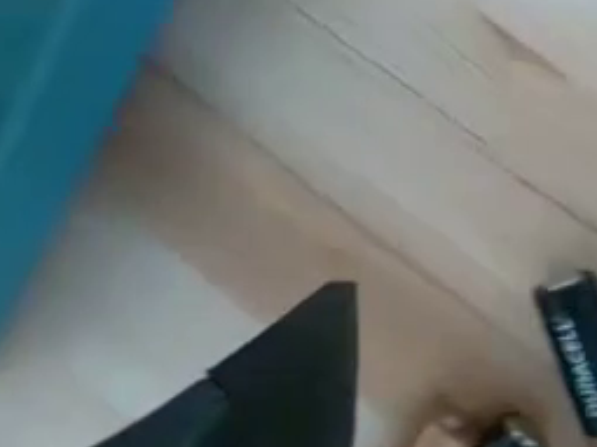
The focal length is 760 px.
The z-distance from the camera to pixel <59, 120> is 6 inches.
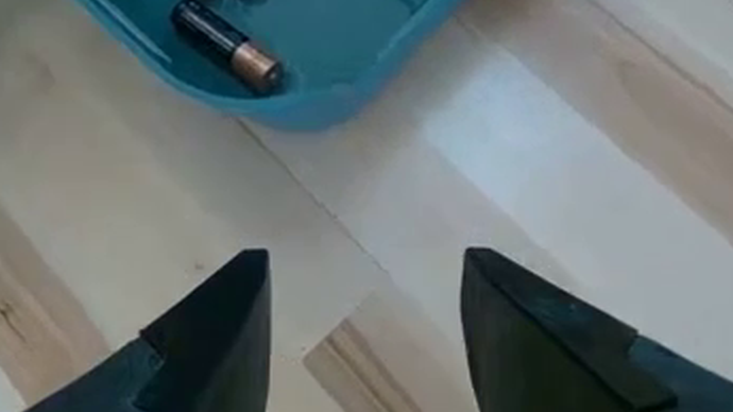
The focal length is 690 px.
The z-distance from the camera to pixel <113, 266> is 10 inches.
